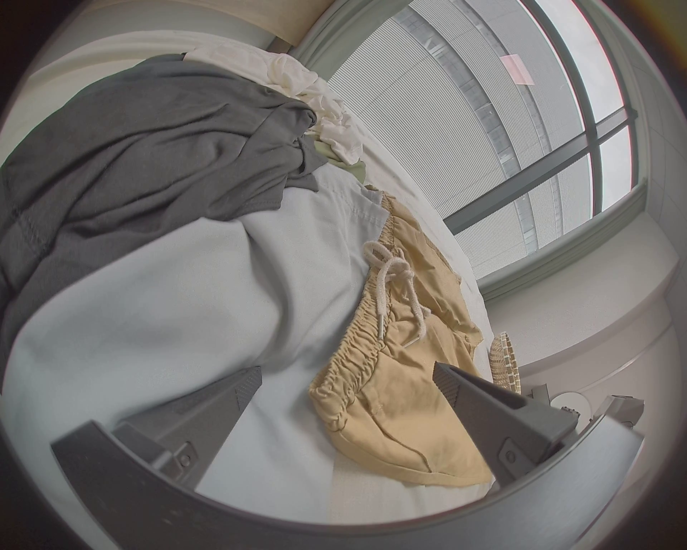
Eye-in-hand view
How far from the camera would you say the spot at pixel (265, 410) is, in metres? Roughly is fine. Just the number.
0.07
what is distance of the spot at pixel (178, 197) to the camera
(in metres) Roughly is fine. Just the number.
0.06
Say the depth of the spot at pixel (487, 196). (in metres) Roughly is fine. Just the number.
1.12
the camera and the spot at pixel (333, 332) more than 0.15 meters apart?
no
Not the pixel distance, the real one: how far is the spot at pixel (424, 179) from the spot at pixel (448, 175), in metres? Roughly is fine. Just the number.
0.18
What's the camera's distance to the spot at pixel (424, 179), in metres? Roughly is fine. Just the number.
1.15
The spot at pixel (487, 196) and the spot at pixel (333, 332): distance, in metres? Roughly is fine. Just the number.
1.63
